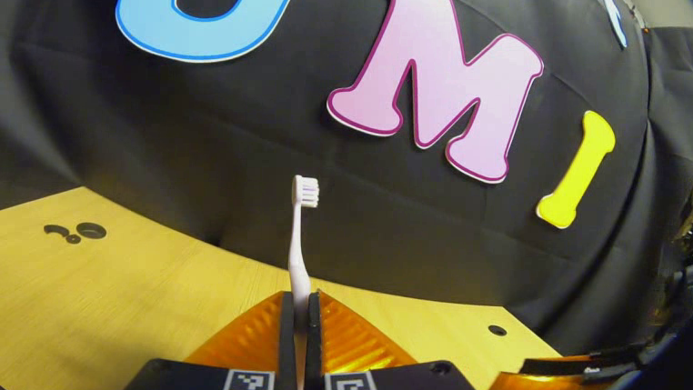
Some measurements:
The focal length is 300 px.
* **measured distance point [108, 109] to point [398, 150] (meters):** 0.505
* **the square black-and-white coded tag at [249, 383] camera range (meters):** 0.063
* **nearer to lens (point [497, 234] / point [524, 129]):** point [524, 129]
* **farther target (point [477, 276], point [206, 59]):** point [477, 276]
* **distance from camera to point [108, 109] (meters):** 0.354
* **Euclidean distance point [374, 1] to the square black-and-white coded tag at [249, 383] (meters):** 0.495
